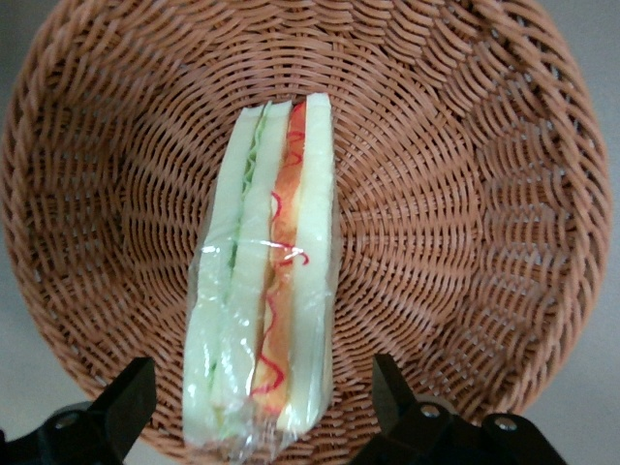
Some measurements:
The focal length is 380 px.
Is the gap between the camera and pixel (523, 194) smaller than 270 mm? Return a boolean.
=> true
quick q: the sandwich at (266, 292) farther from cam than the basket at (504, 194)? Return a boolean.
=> false
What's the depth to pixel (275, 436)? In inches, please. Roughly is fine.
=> 5
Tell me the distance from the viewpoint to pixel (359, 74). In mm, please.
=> 195
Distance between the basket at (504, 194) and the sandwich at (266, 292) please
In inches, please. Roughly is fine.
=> 5
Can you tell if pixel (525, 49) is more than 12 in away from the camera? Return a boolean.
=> false
